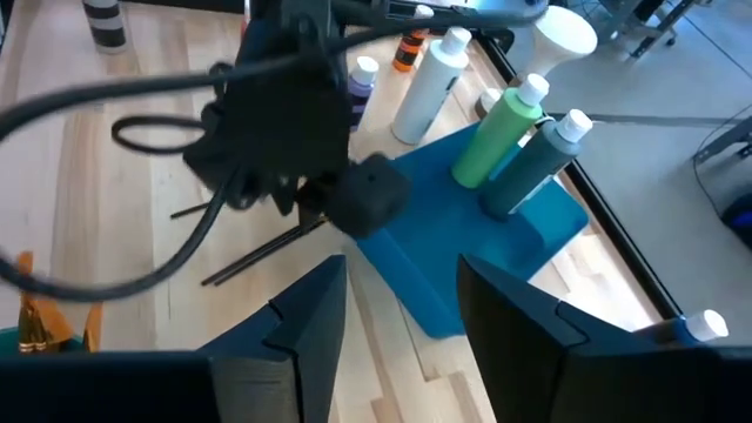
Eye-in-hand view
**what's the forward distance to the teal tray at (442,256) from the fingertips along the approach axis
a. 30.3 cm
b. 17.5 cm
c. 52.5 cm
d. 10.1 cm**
a. 30.3 cm

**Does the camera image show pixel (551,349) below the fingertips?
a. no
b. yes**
b. yes

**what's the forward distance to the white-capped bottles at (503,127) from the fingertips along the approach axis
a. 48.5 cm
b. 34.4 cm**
b. 34.4 cm

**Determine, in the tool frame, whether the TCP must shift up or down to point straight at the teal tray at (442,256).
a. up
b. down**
b. down

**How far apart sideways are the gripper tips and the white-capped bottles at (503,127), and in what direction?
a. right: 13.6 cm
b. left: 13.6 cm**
a. right: 13.6 cm

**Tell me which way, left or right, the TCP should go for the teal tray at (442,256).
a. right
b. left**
a. right

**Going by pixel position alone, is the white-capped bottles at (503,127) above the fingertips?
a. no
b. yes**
b. yes

